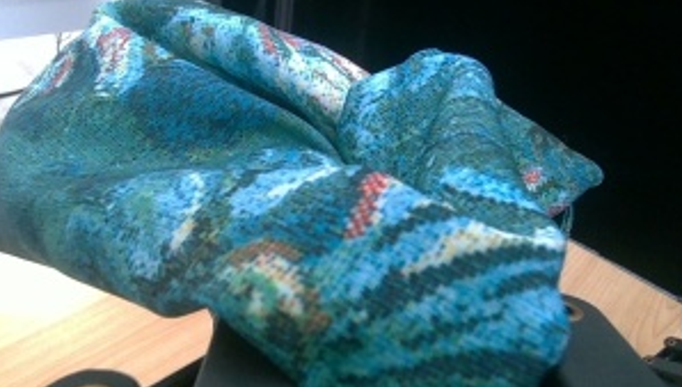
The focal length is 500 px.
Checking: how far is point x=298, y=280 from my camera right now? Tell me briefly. Somewhere near 6.5 cm.
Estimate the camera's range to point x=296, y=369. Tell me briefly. Estimated at 6.4 cm.
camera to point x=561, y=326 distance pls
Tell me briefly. Close to 6.6 cm.
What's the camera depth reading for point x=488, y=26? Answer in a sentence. That's 115.7 cm.
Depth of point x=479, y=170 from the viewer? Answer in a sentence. I'd estimate 7.5 cm.
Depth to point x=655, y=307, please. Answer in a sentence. It's roughly 46.7 cm from the lens.
